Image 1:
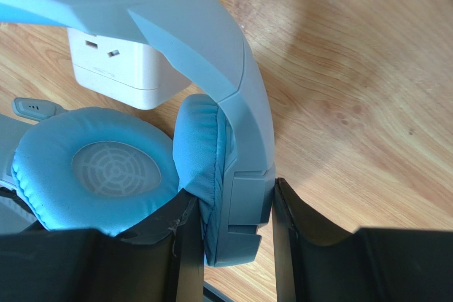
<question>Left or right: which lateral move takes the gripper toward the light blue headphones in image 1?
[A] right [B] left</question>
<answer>[B]</answer>
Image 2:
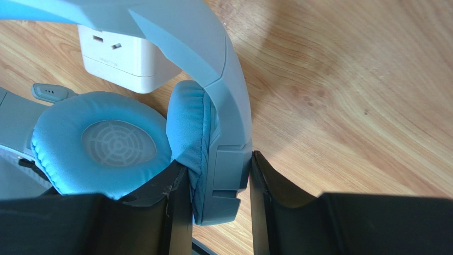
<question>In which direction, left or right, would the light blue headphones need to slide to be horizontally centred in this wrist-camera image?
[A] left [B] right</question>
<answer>[B]</answer>
